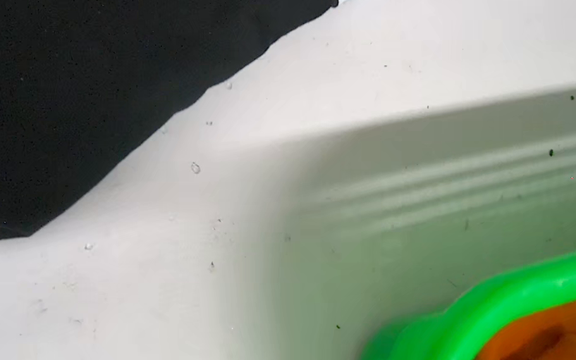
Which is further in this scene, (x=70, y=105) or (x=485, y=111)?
(x=485, y=111)

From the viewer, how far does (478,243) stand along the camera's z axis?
275mm

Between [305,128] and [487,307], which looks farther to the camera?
[305,128]

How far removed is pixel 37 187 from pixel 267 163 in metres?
0.112

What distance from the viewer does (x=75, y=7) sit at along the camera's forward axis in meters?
0.190

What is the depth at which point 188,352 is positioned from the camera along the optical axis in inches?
7.95

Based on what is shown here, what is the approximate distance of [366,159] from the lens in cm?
25.1

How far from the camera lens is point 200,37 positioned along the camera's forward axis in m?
0.208

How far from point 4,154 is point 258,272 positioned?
0.425 feet

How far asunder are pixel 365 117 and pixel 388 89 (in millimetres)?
22

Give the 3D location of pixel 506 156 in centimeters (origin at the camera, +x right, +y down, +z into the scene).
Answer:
(13.4, -1.1, 28.9)

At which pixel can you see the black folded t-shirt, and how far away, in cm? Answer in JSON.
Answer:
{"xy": [26, 21], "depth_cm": 18.1}

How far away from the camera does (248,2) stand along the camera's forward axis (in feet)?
0.718

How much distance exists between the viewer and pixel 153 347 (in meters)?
0.196

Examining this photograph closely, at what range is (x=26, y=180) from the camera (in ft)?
0.560

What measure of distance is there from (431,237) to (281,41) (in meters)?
0.137

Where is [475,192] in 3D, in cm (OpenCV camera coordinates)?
(11.2, 0.9, 27.8)

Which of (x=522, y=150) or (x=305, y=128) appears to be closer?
(x=305, y=128)
